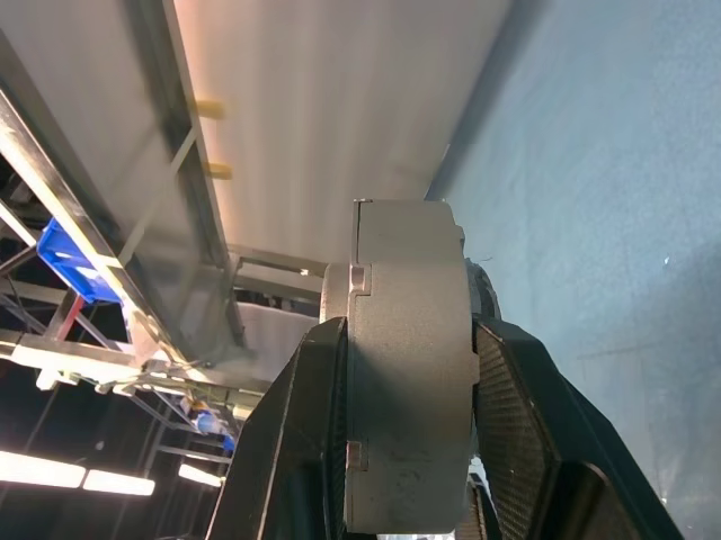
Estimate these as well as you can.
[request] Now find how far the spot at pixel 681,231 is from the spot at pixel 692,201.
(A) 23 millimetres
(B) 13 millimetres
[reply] B
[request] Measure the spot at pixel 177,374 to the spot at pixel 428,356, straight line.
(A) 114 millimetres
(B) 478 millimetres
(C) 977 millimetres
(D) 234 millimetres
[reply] C
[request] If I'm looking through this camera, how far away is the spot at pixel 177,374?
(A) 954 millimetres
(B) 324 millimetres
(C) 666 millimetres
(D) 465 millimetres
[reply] A
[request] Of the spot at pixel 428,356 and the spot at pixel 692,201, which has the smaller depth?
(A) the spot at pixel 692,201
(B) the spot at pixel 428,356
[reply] B
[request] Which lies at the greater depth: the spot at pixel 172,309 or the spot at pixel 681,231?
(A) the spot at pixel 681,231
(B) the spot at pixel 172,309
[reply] B
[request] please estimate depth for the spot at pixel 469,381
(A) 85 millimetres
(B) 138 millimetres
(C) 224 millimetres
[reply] A
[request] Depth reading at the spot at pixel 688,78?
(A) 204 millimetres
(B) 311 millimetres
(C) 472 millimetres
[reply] A
